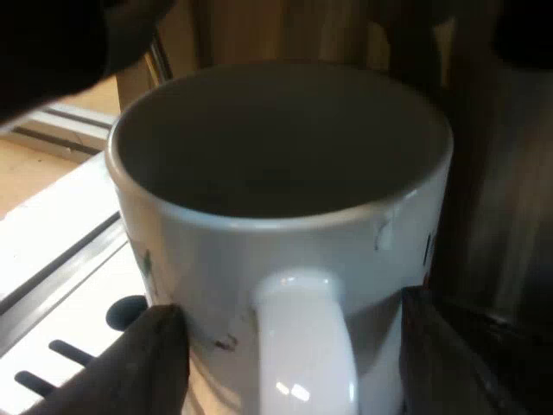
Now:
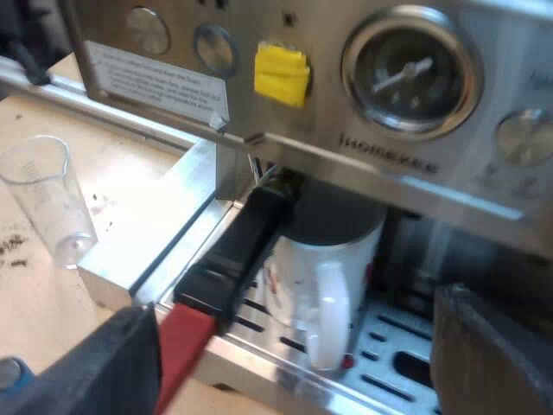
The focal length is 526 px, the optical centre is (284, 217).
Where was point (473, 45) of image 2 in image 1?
out of view
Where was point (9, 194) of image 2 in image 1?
out of view
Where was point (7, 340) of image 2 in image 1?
out of view
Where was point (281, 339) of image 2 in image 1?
out of view
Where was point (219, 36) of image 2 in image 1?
out of view
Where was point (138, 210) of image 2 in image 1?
[20, 226]
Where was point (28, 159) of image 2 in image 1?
out of view
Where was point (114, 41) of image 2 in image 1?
out of view
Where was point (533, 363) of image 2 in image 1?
on the gripper
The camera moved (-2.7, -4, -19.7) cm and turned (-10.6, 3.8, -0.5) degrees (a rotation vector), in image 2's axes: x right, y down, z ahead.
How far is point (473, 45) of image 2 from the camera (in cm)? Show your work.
Match in image 1: out of view, so can't triangulate
Depth: about 16.2 cm
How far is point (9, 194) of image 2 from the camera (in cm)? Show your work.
Match in image 1: out of view, so can't triangulate
Depth: about 53.3 cm
